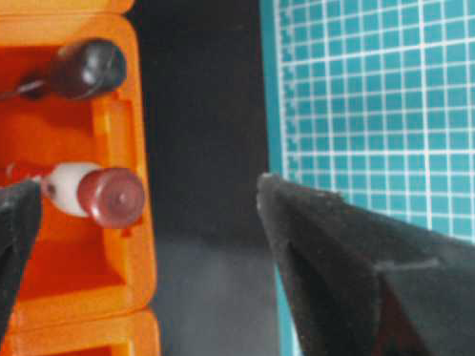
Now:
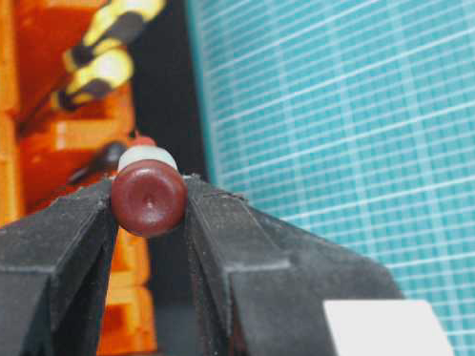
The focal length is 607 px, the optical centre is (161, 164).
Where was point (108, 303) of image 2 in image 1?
[77, 348]
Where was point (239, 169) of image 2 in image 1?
[319, 59]
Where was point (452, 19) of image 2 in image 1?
out of view
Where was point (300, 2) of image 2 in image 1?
out of view
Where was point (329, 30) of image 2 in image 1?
out of view
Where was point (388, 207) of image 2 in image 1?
out of view
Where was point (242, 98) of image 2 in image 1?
out of view
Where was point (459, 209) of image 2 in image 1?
out of view
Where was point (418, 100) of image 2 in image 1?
out of view
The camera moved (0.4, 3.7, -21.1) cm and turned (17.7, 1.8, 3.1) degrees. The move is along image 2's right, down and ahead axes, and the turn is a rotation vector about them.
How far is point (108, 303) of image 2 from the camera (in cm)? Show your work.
In image 1: (77, 348)
Lens distortion: small
With the camera's turn undone = (77, 348) rotated by (-17.7, -1.8, -3.1) degrees = (59, 590)
Shift in y = 590 - 303 = 287 px
Pixels from centre = 590 - 164 = 426 px
Depth = (focal length * move down - pixels from centre * move ahead) / shift = (607 * 3.7 - 426 * (-21.1)) / 287 = (2245.9 - (-8988.6)) / 287 = 11234.5 / 287 = 39.1 cm
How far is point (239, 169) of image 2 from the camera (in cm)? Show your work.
In image 1: (319, 59)
Lens distortion: small
With the camera's turn undone = (319, 59) rotated by (-17.7, -1.8, -3.1) degrees = (297, 240)
Shift in y = 240 - 169 = 71 px
Pixels from centre = 240 - 164 = 76 px
Depth = (focal length * move down - pixels from centre * move ahead) / shift = (607 * 3.7 - 76 * (-21.1)) / 71 = (2245.9 - (-1603.6)) / 71 = 3849.5 / 71 = 54.2 cm
